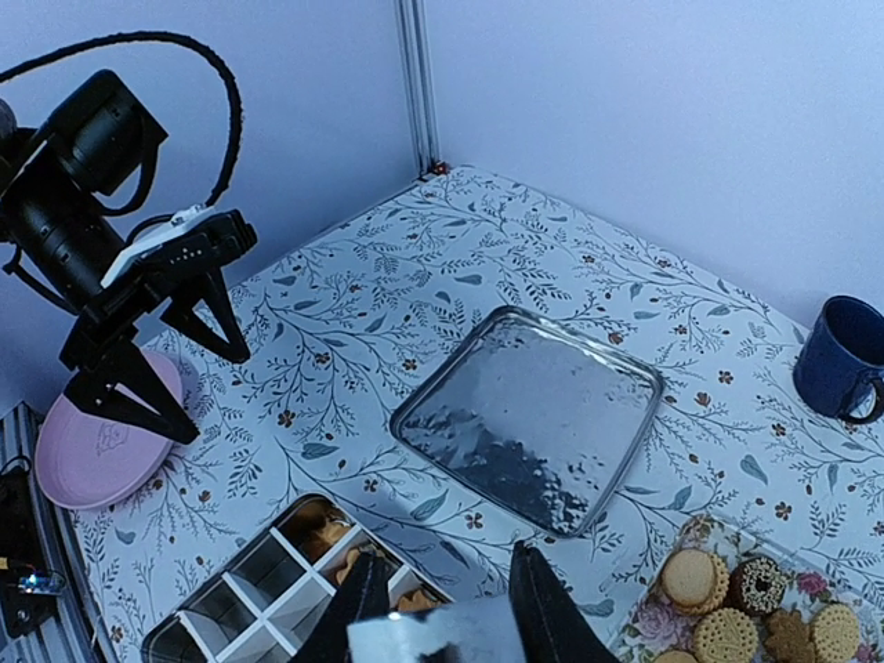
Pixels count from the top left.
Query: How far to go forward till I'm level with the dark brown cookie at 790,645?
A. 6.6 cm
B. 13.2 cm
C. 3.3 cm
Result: C.
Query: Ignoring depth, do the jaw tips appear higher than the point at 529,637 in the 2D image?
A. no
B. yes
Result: B.
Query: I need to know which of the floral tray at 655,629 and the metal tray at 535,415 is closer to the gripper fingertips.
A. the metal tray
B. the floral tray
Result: B.
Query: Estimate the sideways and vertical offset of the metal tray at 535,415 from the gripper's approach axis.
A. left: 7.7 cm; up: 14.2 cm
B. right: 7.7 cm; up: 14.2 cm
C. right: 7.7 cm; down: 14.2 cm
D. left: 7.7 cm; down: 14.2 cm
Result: C.
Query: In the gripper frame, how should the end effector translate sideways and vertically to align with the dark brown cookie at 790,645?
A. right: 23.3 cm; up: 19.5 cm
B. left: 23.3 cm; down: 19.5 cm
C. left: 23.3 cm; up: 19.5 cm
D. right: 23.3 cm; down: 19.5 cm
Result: D.
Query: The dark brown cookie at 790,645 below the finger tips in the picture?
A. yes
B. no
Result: A.
